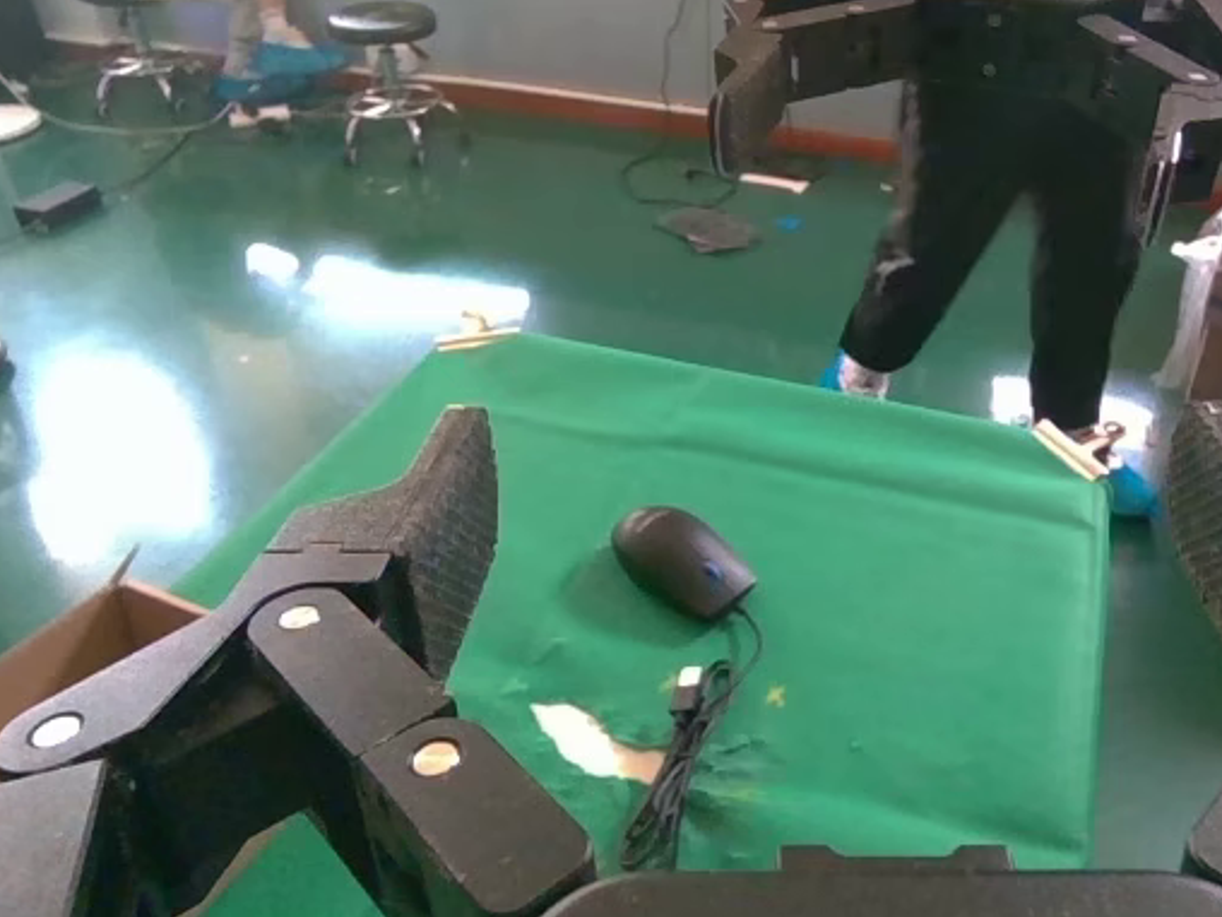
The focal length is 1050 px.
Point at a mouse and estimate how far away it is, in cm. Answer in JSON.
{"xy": [681, 557], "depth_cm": 70.8}
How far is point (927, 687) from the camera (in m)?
0.66
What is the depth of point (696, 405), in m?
0.90
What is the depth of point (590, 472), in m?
0.83
